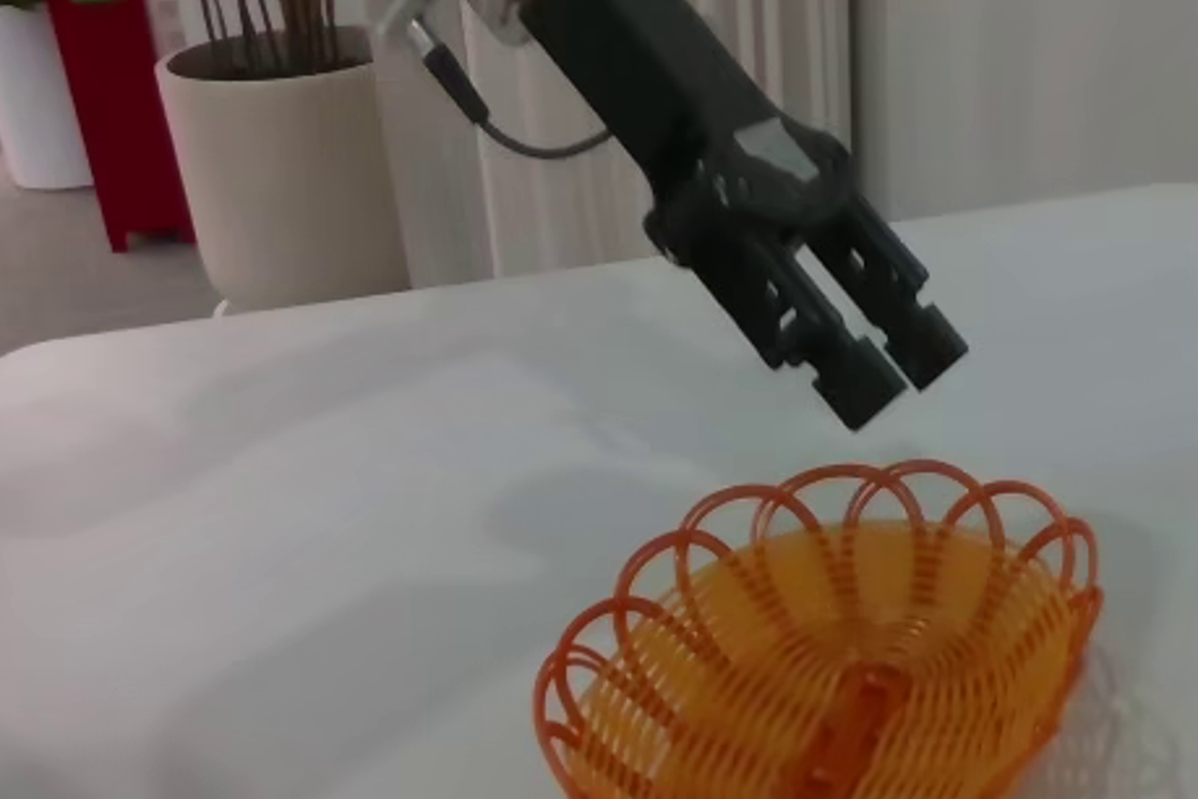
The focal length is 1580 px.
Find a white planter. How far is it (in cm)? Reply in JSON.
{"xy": [291, 150], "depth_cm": 175.1}
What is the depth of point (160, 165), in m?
2.242
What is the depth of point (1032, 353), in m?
0.614
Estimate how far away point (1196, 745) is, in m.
0.395
